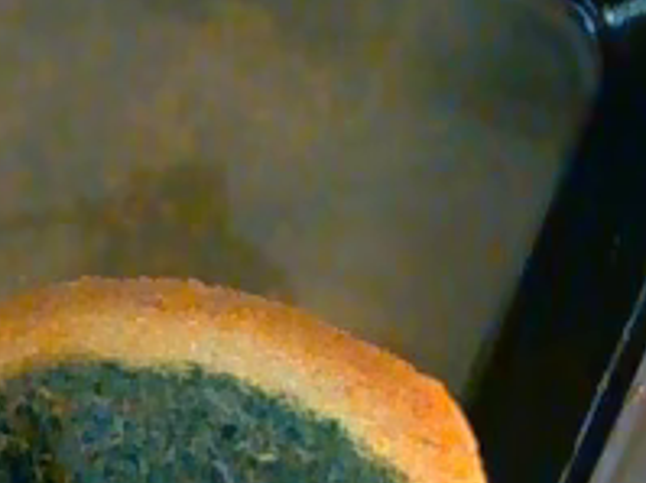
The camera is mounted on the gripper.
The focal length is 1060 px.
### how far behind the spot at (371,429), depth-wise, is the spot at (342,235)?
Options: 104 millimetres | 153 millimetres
153 millimetres

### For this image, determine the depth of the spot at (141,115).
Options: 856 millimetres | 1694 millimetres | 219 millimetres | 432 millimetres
219 millimetres

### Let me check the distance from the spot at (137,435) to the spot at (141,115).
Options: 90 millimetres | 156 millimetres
156 millimetres

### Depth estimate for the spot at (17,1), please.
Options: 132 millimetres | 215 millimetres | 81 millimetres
215 millimetres

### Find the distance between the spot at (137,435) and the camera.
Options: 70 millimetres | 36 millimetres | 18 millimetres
70 millimetres

